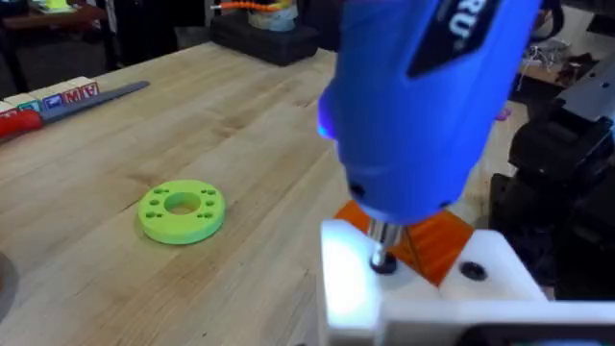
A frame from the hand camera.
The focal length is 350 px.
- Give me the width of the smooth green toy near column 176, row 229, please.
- 3.5 inches
